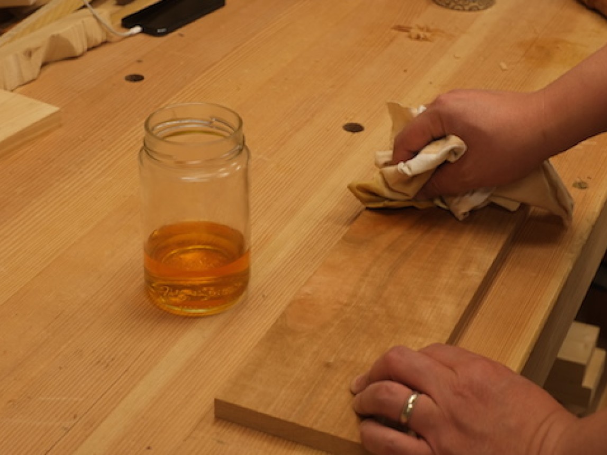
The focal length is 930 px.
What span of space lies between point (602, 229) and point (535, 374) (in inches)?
8.6

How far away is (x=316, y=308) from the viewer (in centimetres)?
83

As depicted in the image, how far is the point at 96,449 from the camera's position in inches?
27.6

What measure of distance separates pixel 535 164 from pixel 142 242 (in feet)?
1.32

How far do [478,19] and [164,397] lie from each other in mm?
911

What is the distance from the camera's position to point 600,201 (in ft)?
3.35

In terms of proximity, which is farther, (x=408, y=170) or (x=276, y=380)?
(x=408, y=170)

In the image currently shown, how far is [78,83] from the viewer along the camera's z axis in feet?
4.01

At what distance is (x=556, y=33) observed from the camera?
55.1 inches

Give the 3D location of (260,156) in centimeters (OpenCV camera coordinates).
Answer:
(-5, -8, 108)

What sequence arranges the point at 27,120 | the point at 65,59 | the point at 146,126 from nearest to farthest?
the point at 146,126 → the point at 27,120 → the point at 65,59

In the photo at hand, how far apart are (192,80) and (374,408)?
25.7 inches

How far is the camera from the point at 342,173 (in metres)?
1.06

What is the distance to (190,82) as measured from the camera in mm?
1227

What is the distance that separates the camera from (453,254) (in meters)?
0.92

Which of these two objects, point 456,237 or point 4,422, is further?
point 456,237

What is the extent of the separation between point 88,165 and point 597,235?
573 millimetres

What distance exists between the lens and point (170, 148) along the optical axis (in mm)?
840

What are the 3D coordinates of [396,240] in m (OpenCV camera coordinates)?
(0.09, 0.01, 0.94)

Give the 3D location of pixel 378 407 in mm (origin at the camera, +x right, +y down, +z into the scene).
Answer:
(56, 136, 705)

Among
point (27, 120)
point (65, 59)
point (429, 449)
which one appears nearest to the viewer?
point (429, 449)

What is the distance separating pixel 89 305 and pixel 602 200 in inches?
22.0

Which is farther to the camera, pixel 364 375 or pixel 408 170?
pixel 408 170
